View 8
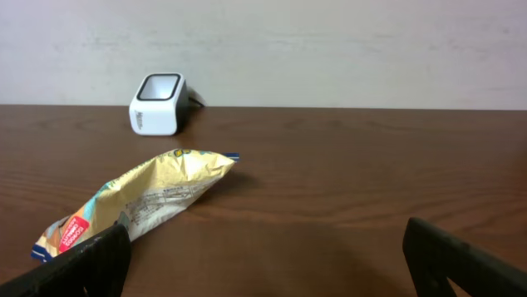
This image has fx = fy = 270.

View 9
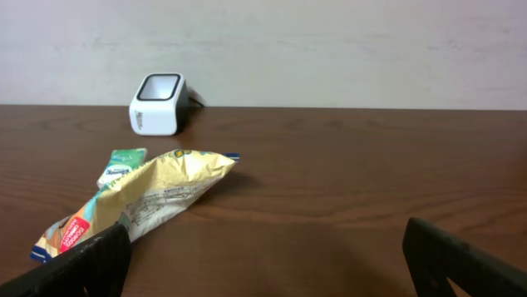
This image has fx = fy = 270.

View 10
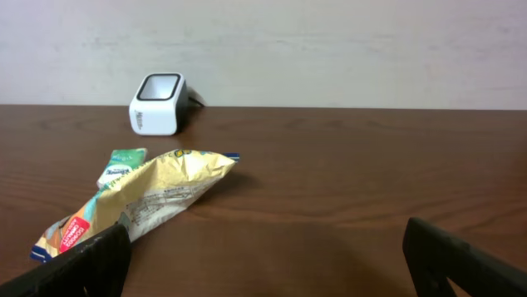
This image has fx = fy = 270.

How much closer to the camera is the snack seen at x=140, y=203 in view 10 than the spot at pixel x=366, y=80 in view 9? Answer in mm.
288 mm

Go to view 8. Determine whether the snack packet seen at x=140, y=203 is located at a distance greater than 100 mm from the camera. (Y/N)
Y

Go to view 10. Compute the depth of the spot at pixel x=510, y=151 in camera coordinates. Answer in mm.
roughly 434 mm

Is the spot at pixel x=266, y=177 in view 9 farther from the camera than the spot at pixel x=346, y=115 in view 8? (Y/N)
N

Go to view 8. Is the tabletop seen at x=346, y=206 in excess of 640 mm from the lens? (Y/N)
N

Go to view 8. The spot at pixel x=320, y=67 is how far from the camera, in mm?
roughly 564 mm

